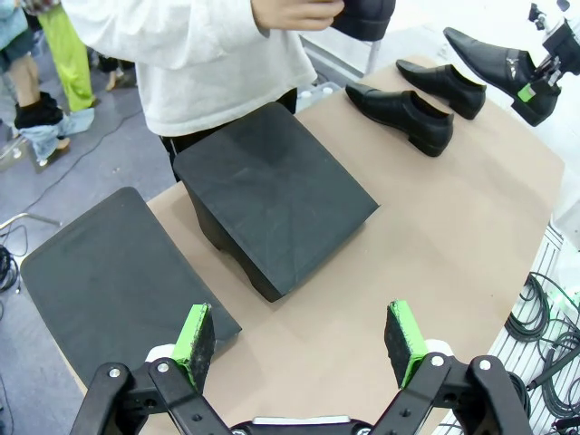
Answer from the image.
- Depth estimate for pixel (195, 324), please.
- ~11.6 cm
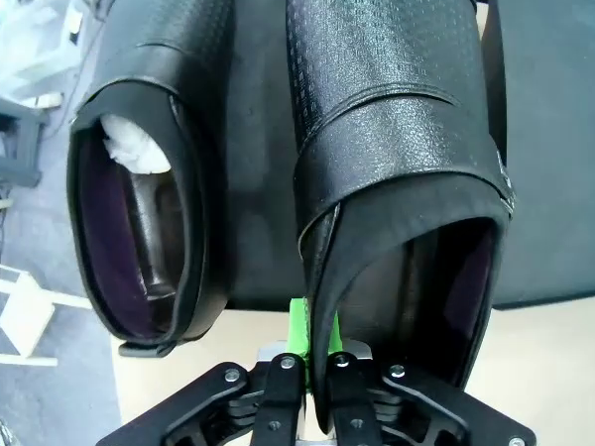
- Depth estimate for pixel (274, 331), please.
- ~29.8 cm
